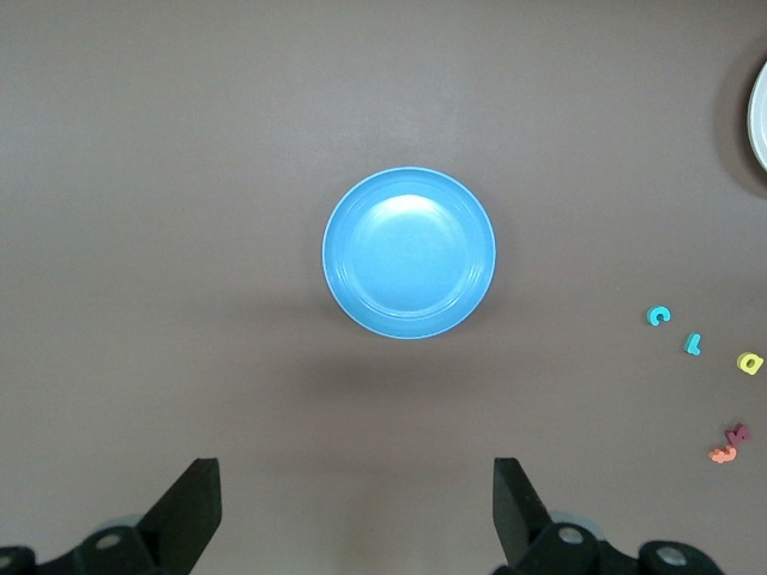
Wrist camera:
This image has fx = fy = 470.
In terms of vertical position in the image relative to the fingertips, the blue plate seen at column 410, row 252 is further up.
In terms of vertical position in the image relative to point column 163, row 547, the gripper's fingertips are further up.
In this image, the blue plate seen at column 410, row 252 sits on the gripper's right.
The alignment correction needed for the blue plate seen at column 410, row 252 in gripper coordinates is 0.037 metres to the right and 0.076 metres up.
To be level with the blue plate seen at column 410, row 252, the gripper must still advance 0.392 metres.
